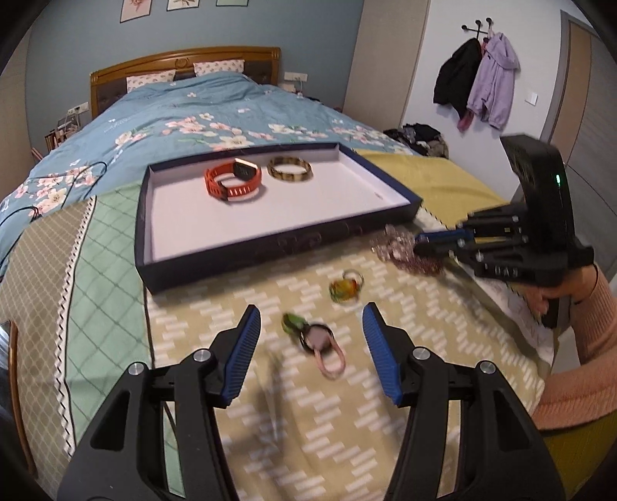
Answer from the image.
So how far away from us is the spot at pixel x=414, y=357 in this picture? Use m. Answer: 0.07 metres
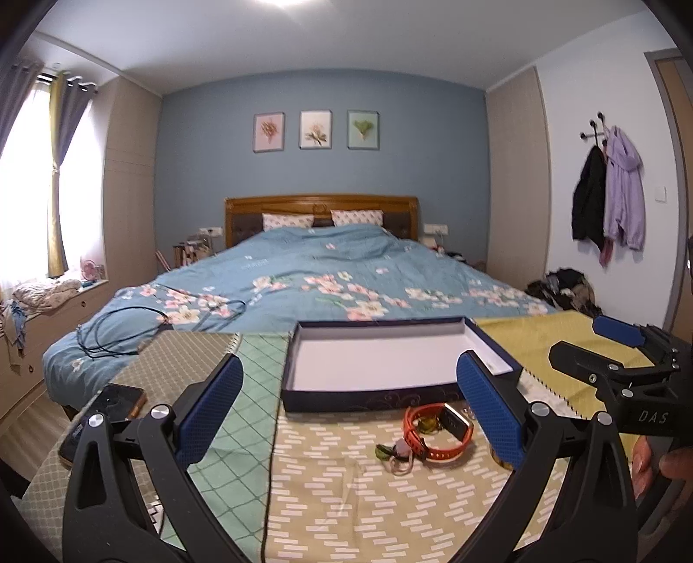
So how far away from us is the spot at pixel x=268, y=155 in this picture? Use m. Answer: 2.27 metres
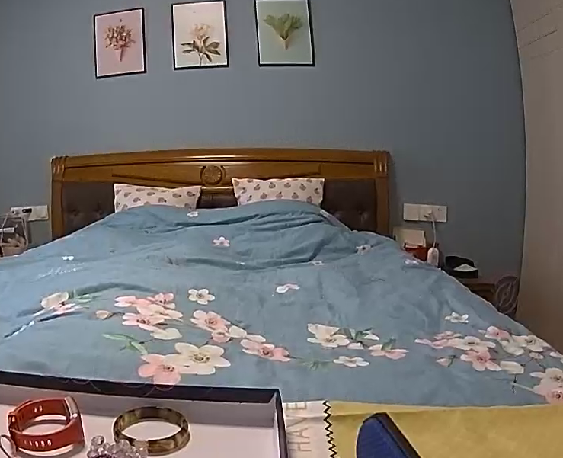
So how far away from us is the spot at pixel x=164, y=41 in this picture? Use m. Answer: 2.39 metres
